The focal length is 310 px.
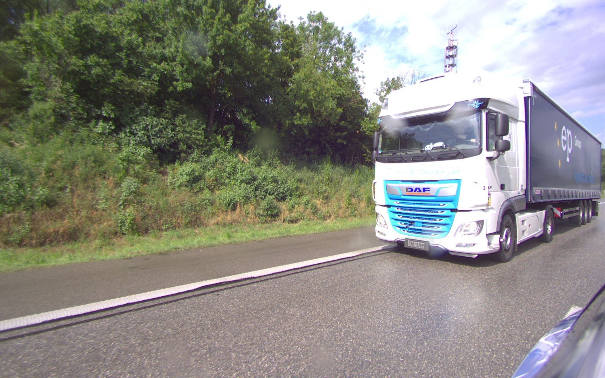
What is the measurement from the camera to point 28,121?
459 inches

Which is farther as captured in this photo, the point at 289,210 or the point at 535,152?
the point at 289,210

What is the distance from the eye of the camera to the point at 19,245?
795cm

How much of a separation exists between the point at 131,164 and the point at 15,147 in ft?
11.4

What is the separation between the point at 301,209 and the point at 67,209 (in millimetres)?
8805

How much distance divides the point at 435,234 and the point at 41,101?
47.2ft

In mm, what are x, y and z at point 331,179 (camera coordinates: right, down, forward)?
(1908, -355, 18295)

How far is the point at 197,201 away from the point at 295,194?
510 centimetres

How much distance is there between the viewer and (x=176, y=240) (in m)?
9.07

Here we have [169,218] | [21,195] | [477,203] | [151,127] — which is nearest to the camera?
[477,203]

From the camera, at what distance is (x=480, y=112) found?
598 centimetres

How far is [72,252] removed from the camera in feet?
27.1

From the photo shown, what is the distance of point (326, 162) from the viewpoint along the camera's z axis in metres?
20.1

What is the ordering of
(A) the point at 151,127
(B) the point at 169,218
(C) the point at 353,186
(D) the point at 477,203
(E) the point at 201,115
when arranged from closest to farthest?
(D) the point at 477,203
(B) the point at 169,218
(A) the point at 151,127
(E) the point at 201,115
(C) the point at 353,186

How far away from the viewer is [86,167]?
11.0 m

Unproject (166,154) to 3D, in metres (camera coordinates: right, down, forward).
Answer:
(-5.87, -1.31, 13.89)

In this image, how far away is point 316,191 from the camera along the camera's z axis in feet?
53.5

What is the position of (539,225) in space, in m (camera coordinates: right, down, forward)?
(5.98, 0.96, 7.77)

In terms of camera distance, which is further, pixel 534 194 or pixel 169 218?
pixel 169 218

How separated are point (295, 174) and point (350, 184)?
4105mm

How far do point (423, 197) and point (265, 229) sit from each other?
6.73 meters

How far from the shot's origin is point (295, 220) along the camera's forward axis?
1393 centimetres

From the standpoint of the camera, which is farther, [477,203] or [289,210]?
[289,210]
